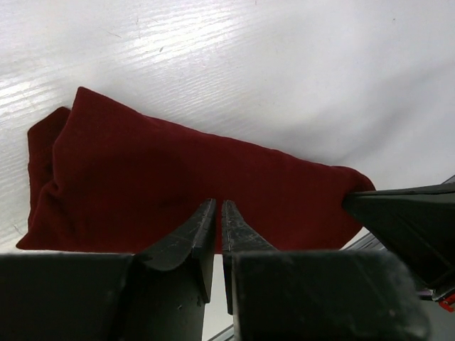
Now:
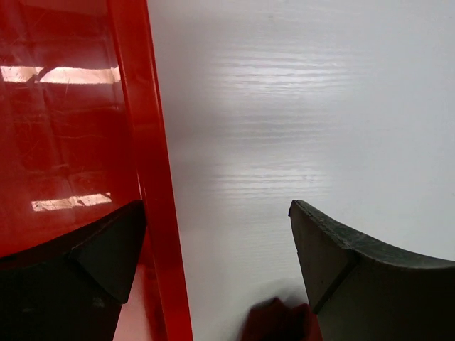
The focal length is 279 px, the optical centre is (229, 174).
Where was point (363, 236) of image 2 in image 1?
on the gripper
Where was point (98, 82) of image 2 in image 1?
out of view
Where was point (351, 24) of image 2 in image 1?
out of view
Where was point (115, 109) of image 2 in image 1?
out of view
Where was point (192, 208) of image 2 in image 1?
out of view
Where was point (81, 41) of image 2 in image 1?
out of view
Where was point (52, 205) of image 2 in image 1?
out of view
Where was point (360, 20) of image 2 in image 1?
out of view
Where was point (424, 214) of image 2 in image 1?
out of view
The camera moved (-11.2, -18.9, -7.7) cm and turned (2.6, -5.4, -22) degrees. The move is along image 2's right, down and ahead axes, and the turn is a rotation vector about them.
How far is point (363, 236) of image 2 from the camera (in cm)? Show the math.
Match in image 1: it moves with the camera, so can't triangulate
Depth ≈ 9.2 cm
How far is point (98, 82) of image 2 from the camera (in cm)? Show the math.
Match in image 1: out of view, so can't triangulate
Depth ≈ 16.6 cm
